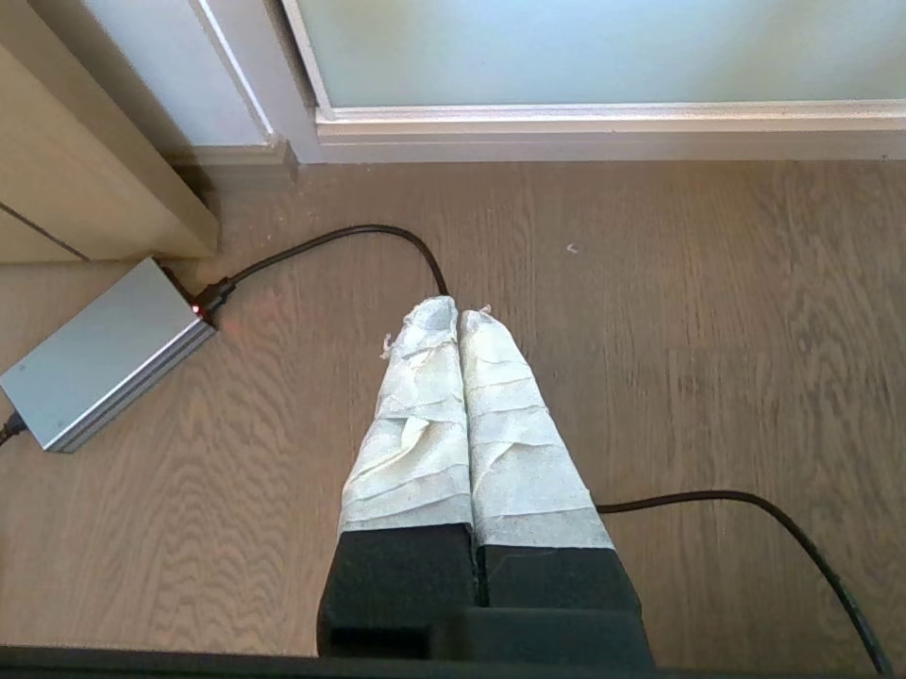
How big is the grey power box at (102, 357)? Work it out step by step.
Actual size ~ 21.9 cm
Endpoints: (26, 422), (183, 291)
Apparent size = sqrt((183 - 26)**2 + (422 - 291)**2) = 204 px
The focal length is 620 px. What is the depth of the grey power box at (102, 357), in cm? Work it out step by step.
Depth = focal length * actual size / apparent size = 620 * 21.9 / 204 = 66.6 cm
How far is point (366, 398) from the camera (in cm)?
69.4
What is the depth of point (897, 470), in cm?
63.2
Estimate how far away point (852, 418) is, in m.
0.648
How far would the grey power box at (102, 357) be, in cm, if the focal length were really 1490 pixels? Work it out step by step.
Depth = focal length * actual size / apparent size = 1490 * 21.9 / 204 = 160.0 cm
